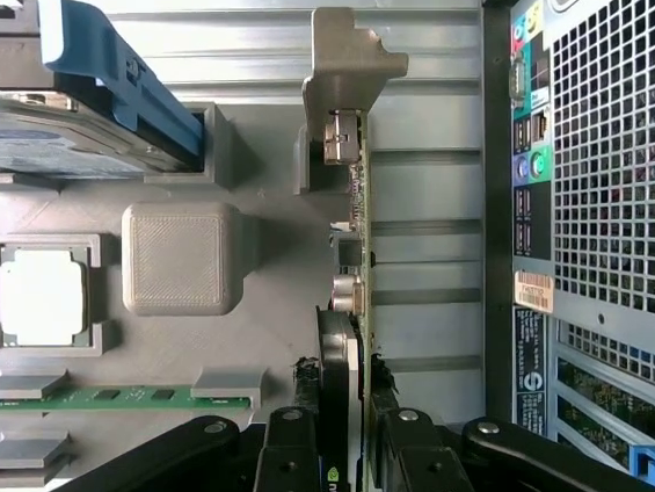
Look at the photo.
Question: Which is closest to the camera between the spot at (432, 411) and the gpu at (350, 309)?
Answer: the gpu at (350, 309)

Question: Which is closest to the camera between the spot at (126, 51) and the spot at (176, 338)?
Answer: the spot at (126, 51)

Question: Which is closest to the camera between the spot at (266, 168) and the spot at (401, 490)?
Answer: the spot at (401, 490)

